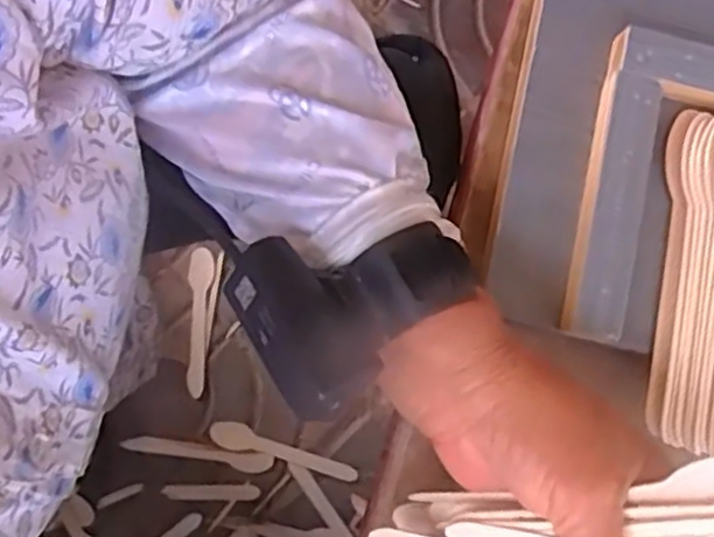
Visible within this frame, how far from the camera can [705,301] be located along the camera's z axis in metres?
0.355

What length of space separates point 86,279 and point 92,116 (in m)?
0.064

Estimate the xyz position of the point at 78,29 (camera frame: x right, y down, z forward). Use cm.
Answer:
(-9.7, -8.4, 26.4)

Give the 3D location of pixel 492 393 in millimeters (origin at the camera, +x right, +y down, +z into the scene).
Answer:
(51, 47, 281)

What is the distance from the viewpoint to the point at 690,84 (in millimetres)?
354

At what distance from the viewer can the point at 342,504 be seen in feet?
2.470

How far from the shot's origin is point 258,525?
29.50 inches

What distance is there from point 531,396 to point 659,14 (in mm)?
208

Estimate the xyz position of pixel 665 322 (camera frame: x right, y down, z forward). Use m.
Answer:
(0.146, 0.026, 0.356)

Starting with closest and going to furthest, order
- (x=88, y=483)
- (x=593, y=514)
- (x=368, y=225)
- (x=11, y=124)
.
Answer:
1. (x=11, y=124)
2. (x=593, y=514)
3. (x=368, y=225)
4. (x=88, y=483)

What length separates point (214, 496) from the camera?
29.64 inches

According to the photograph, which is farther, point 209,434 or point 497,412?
point 209,434

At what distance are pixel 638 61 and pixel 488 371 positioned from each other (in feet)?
0.574

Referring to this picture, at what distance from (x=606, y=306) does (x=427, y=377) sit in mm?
99

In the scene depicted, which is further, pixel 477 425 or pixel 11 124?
pixel 477 425

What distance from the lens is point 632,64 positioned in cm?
35.6

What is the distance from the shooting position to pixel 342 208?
11.89 inches

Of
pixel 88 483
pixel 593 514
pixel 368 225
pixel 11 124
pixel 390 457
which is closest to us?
pixel 11 124

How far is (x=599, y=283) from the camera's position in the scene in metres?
0.341

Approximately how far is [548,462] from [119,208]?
0.621ft

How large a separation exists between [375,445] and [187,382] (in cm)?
20.1

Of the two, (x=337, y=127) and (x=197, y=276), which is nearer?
(x=337, y=127)

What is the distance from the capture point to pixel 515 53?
0.387 m
